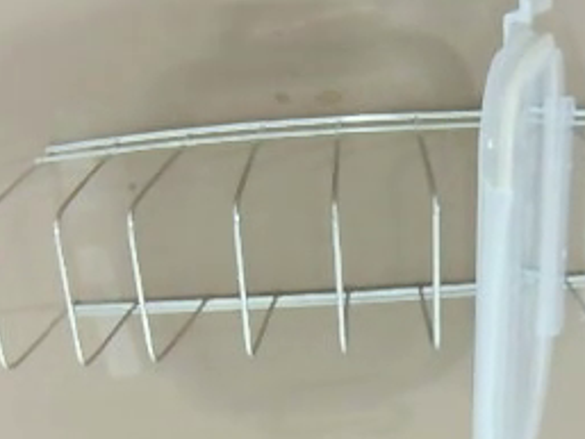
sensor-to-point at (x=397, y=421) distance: 448 millimetres
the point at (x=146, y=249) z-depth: 427 millimetres
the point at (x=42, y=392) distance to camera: 462 millimetres
